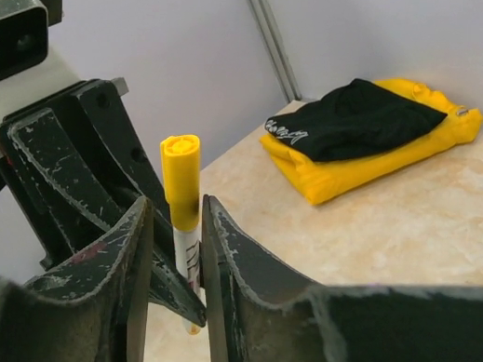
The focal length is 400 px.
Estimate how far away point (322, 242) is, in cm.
57.5
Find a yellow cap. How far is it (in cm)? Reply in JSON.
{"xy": [179, 146], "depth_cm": 12.8}
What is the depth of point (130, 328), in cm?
9.4
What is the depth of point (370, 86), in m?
0.763
